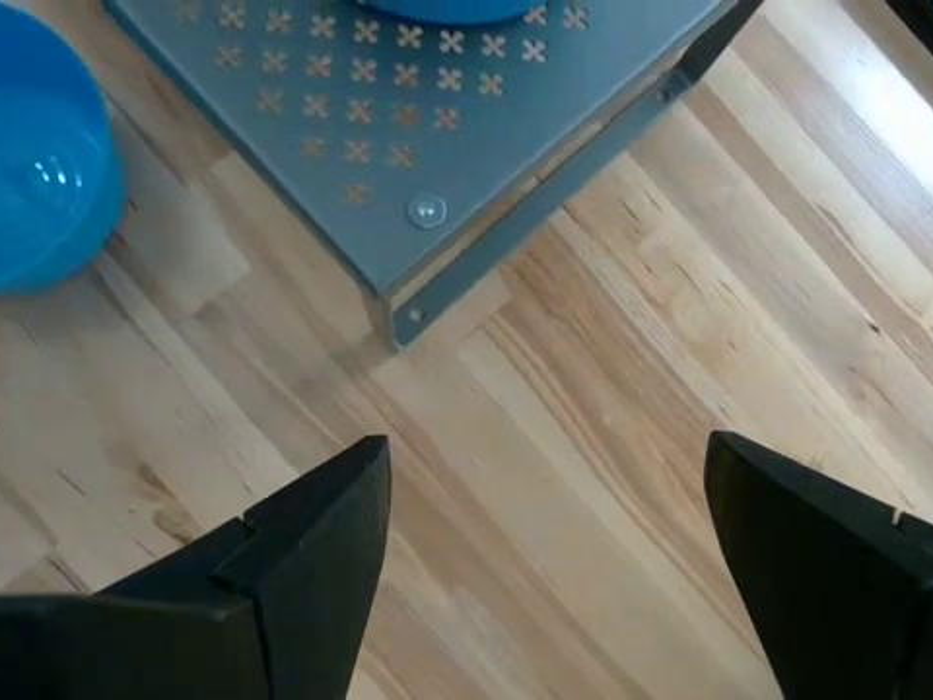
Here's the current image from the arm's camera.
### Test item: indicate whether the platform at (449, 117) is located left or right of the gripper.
Left

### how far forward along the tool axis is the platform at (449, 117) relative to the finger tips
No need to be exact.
8 centimetres

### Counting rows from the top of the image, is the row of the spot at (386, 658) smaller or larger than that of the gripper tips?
Larger

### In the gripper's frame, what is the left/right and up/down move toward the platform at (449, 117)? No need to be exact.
2 centimetres to the left / 6 centimetres up

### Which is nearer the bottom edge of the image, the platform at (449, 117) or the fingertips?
The fingertips

